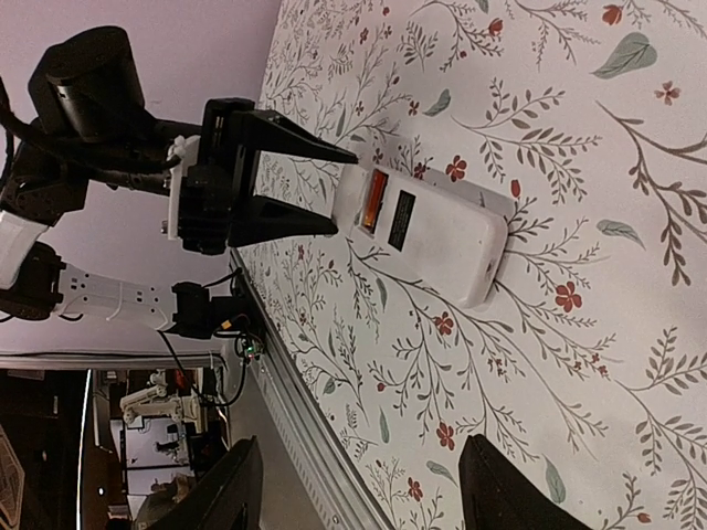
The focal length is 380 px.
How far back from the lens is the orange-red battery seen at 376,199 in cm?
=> About 27 cm.
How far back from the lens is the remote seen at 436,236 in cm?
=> About 21 cm.
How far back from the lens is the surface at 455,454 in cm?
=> About 21 cm.
